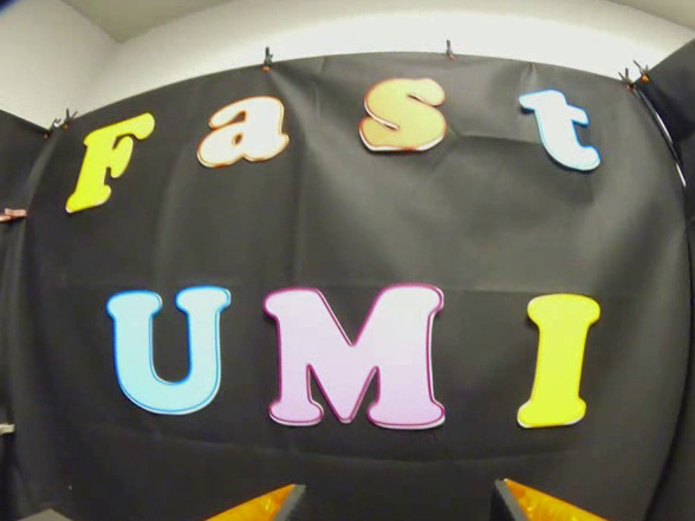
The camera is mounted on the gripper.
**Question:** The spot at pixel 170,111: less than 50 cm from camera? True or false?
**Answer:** false

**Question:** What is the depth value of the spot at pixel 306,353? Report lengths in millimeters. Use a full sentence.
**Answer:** The spot at pixel 306,353 lies at roughly 718 mm from the camera.

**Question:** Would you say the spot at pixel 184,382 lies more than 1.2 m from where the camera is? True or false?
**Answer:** false

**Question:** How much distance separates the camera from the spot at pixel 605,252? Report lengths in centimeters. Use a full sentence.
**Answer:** Relative to the camera, the spot at pixel 605,252 sits at a depth of 66.9 cm.

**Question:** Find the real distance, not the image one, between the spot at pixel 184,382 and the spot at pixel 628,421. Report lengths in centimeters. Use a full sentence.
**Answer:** Measured in 3D, the distance from the spot at pixel 184,382 to the spot at pixel 628,421 is 97.2 cm.

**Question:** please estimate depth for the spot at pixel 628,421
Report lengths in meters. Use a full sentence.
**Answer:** The spot at pixel 628,421 lies at roughly 0.570 m from the camera.

